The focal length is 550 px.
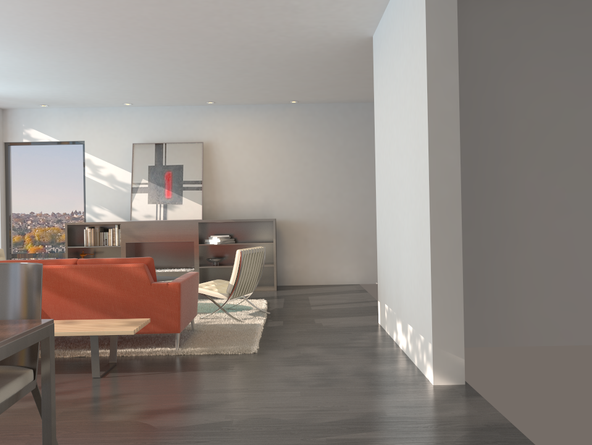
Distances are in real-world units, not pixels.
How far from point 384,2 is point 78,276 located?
12.1ft

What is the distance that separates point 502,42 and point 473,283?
2135mm

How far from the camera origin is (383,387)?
3.75 meters

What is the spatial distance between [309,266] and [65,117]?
4964 millimetres

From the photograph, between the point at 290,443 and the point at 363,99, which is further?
the point at 363,99

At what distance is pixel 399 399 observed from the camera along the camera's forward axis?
350cm

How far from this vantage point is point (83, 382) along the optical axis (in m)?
3.97

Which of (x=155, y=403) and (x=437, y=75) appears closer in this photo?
(x=155, y=403)

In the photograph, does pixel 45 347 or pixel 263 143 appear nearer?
pixel 45 347

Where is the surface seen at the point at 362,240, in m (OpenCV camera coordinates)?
(1.15, 0.32, 9.52)

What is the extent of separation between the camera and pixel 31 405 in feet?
11.5

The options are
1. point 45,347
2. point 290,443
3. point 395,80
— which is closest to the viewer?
point 45,347

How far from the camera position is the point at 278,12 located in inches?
206

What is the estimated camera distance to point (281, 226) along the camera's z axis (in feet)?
31.2

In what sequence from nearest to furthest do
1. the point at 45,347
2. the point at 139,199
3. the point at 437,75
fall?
the point at 45,347, the point at 437,75, the point at 139,199

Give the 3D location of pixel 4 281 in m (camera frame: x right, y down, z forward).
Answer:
(-1.47, 0.30, 2.75)

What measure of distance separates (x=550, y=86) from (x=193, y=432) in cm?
409

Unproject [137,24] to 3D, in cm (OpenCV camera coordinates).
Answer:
(-159, -200, 548)

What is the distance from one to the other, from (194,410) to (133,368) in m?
1.20

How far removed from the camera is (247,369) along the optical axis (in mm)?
4240

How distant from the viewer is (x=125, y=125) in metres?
9.44

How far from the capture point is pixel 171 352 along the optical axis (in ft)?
15.6

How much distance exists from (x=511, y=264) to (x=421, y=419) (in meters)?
2.19
